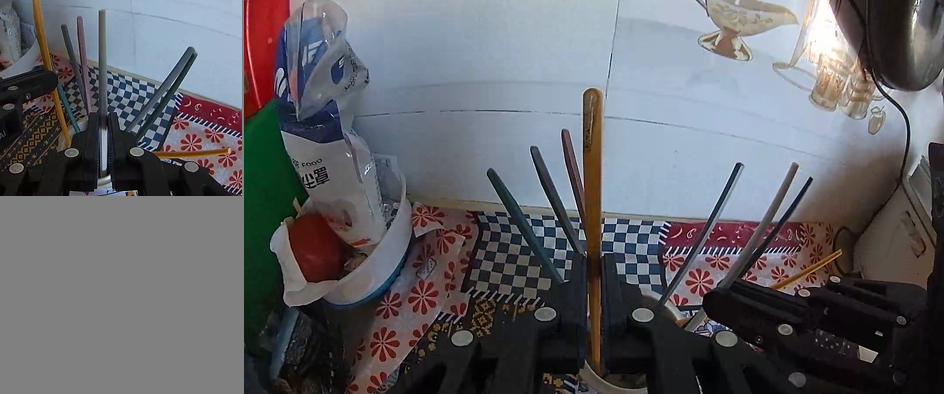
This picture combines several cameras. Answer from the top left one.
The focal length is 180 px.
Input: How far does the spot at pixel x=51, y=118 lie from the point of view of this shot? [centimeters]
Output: 33.9 centimeters
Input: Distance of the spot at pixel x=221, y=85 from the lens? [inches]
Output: 9.9 inches
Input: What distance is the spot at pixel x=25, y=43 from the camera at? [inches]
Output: 13.9 inches
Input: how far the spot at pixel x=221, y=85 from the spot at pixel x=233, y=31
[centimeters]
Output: 9.7 centimeters
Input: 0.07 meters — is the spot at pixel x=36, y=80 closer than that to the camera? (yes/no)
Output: No
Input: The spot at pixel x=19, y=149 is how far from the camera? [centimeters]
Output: 29.6 centimeters
